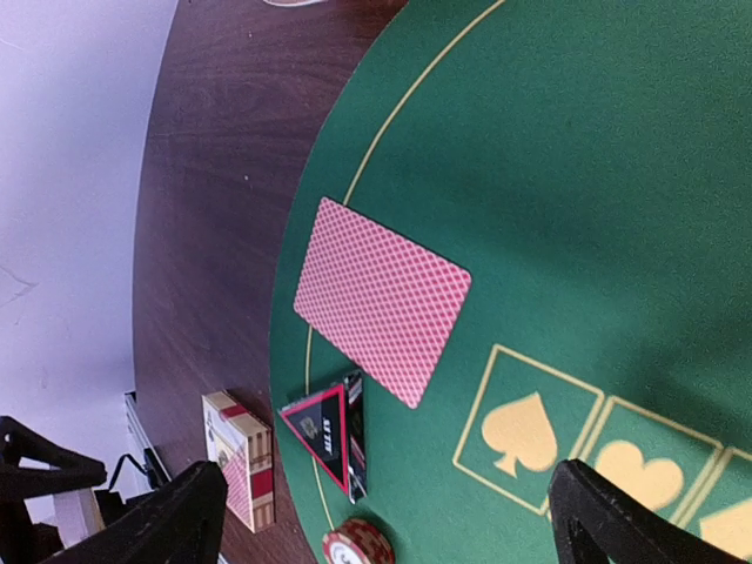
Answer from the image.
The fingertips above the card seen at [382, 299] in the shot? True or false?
false
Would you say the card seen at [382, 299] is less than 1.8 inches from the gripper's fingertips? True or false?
false
